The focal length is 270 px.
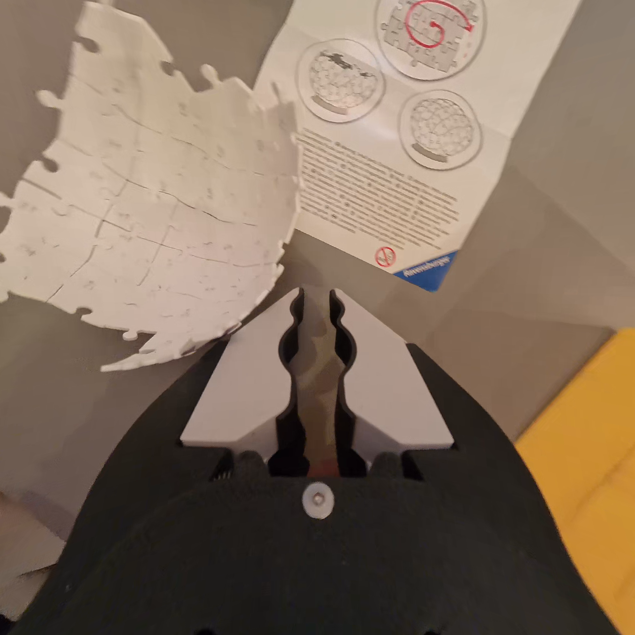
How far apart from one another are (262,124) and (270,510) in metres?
0.134

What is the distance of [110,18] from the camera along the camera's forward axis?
0.100 m

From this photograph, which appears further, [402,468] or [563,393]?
[563,393]

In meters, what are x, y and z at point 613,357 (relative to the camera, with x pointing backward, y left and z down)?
(-0.154, -0.171, 0.023)

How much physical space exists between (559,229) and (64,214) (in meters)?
0.265

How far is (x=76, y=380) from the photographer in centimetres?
16.1

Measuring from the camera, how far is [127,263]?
13.2cm

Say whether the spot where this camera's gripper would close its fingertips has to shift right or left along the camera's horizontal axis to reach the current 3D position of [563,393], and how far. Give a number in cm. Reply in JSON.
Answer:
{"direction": "right", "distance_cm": 15.2}

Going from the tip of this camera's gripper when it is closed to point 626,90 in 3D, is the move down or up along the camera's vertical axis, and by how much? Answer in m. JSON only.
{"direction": "up", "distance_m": 0.121}

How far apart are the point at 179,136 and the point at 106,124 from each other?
0.095ft

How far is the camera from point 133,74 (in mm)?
110

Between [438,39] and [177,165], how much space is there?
0.545ft

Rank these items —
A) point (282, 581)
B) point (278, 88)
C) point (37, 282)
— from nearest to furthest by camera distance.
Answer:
point (282, 581) < point (37, 282) < point (278, 88)

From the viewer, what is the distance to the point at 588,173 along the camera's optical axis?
161 millimetres

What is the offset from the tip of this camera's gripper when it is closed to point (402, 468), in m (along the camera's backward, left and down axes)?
(0.094, -0.018, 0.048)

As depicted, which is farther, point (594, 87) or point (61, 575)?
point (594, 87)

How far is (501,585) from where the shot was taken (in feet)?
0.132

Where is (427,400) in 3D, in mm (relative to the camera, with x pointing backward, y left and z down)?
(-74, -31, 23)

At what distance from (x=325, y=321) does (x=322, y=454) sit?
0.084 m

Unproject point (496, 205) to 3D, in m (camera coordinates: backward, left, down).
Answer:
(-0.161, -0.109, -0.068)

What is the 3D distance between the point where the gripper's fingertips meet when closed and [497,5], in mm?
197

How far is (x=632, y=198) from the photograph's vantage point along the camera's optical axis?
0.162 metres

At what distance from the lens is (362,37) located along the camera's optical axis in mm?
154

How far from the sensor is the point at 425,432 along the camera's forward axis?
0.066 m

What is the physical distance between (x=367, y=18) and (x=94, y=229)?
19.0 centimetres

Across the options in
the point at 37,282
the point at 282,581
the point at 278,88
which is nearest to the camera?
the point at 282,581

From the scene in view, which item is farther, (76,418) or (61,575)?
(76,418)
